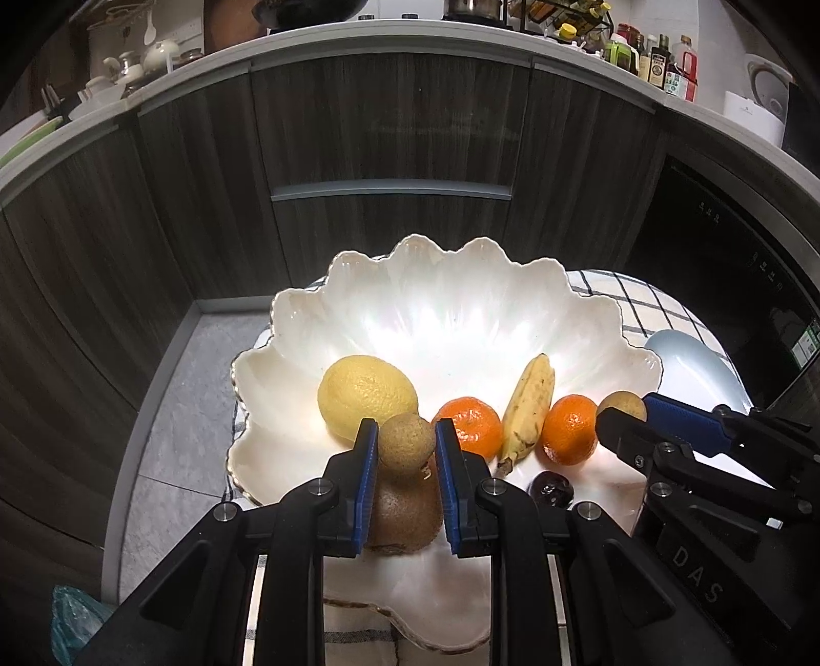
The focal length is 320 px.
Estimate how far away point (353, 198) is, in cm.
69.1
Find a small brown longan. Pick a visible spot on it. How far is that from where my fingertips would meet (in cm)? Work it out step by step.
Where the fingertips would meet: pixel (405, 429), depth ~ 13.1 cm
Small brown longan: pixel (406, 444), depth ~ 10.9 cm
Forward = object depth - fingertip depth = 10.9 - 13.1 = -2.2 cm
Right of the fingertips ~ 0.0 cm
Down from the fingertips ~ 0.0 cm
Total distance = sqrt(forward**2 + right**2 + down**2) = sqrt((-2.2)**2 + 0.0**2 + 0.0**2) = 2.2 cm
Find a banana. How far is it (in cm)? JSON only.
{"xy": [531, 405], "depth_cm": 19.7}
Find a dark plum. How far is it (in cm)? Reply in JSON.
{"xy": [551, 490], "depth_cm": 16.4}
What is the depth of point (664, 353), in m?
0.257
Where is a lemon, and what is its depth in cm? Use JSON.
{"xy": [367, 400], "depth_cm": 17.3}
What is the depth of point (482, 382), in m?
0.247
